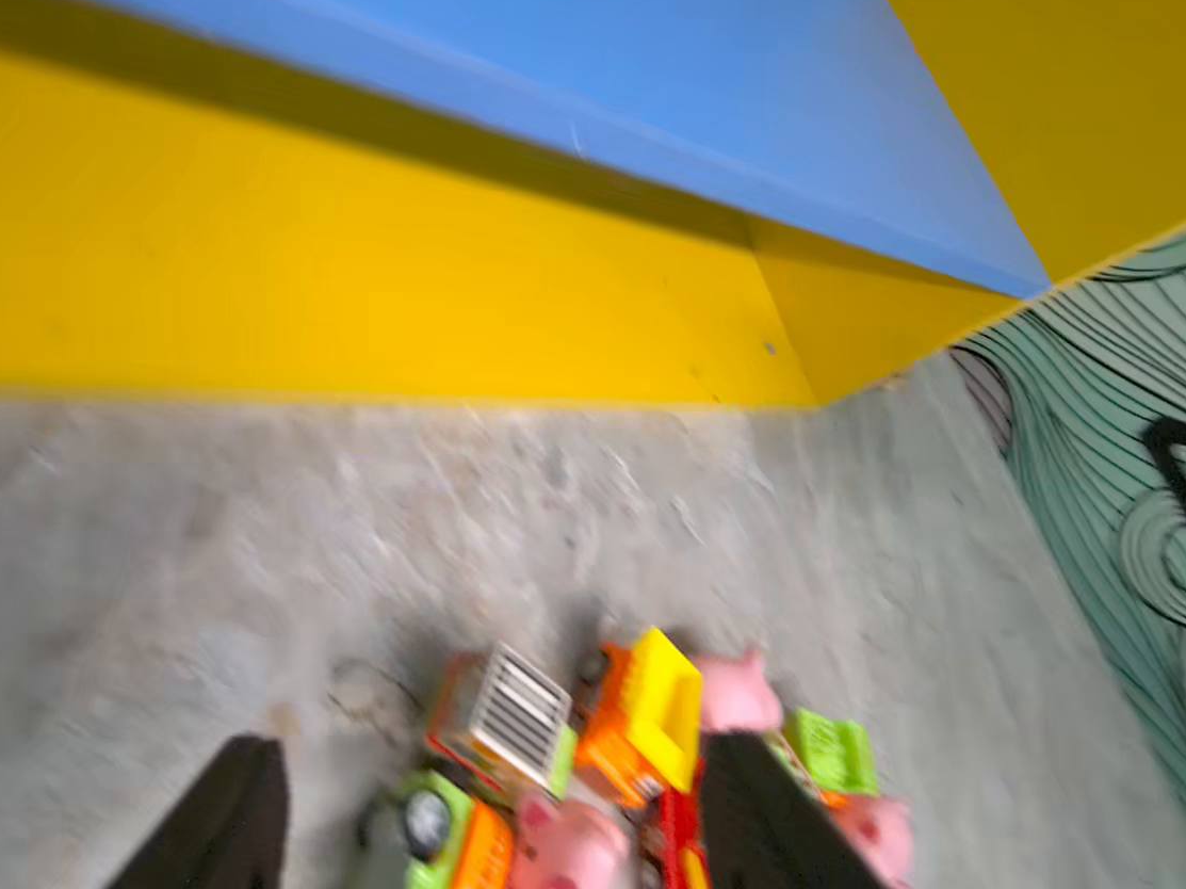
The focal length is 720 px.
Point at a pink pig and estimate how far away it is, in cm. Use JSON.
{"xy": [572, 846], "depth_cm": 20.4}
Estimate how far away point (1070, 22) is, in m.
0.354
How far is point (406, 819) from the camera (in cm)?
18.2
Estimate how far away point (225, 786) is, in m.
0.082
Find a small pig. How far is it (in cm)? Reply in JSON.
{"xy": [871, 820], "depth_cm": 27.8}
